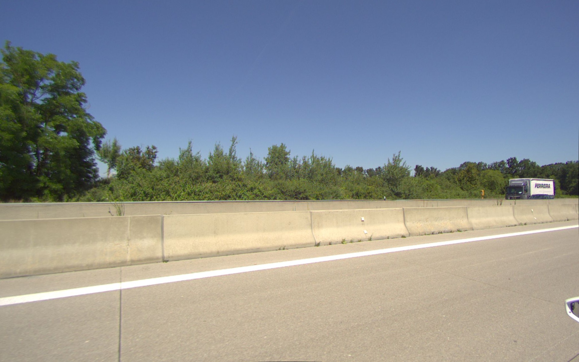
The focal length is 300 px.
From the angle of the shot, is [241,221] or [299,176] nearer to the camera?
[241,221]

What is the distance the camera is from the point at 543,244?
25.5 feet

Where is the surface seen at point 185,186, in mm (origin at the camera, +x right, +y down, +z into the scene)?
(-10540, 309, 29488)

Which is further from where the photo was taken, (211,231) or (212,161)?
(212,161)

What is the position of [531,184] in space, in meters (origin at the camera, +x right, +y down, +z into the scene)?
(33.25, 0.12, 41.15)

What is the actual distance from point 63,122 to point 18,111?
400 centimetres

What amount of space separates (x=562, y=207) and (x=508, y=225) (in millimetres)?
7305

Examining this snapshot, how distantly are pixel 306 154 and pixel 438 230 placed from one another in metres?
35.3

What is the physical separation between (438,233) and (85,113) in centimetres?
3094

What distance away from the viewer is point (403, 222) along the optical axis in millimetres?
9297

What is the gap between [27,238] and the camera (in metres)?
4.76

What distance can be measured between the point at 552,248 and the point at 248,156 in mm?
39009

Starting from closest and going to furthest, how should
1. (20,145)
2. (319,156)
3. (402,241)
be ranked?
(402,241)
(20,145)
(319,156)

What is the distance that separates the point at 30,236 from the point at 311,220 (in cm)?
546

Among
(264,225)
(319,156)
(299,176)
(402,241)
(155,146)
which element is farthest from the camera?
(319,156)

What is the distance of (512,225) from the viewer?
38.1ft

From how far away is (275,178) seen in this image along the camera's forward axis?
39.2 m

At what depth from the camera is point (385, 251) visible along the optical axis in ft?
21.8

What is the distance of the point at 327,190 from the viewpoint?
37760 mm

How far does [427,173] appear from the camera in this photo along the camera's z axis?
184 ft

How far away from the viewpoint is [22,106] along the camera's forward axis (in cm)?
2283

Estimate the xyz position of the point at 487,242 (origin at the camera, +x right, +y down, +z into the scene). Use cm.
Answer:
(524, 151, 794)

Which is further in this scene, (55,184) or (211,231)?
(55,184)
